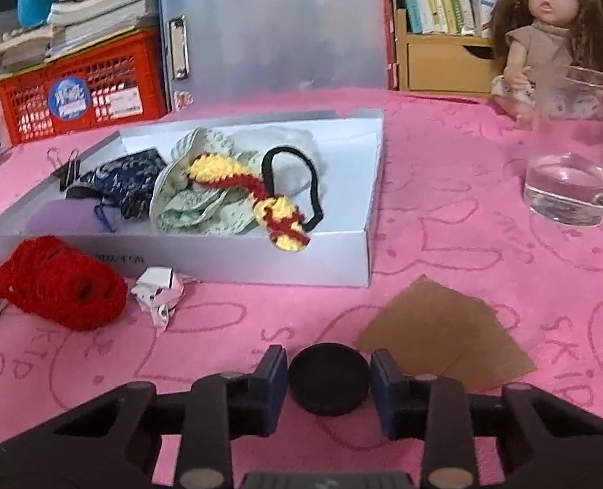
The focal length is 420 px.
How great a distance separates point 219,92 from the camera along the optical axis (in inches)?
23.83

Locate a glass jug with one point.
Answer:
(576, 159)

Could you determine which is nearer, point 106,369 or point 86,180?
point 106,369

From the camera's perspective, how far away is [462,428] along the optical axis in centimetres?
6.9

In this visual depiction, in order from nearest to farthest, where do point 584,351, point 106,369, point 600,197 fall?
point 584,351 → point 106,369 → point 600,197

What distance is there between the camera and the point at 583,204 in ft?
0.813

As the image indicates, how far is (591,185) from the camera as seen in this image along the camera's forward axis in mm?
245

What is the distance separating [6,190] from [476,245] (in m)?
0.555

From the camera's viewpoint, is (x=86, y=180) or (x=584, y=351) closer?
(x=584, y=351)

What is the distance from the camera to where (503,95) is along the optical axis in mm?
452

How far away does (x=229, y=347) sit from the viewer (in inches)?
7.81

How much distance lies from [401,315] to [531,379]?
0.072 meters

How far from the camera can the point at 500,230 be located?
0.258 meters

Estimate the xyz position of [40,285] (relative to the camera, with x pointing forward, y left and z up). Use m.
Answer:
(0.196, 0.140, -0.021)

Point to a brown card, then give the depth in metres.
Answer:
(441, 341), 0.185 metres

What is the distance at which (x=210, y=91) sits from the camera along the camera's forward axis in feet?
1.978

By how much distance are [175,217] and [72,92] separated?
1.841 feet

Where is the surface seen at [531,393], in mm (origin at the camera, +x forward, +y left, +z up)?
(78, -49, -32)

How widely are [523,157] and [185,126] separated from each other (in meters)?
0.345

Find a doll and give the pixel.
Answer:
[555,27]
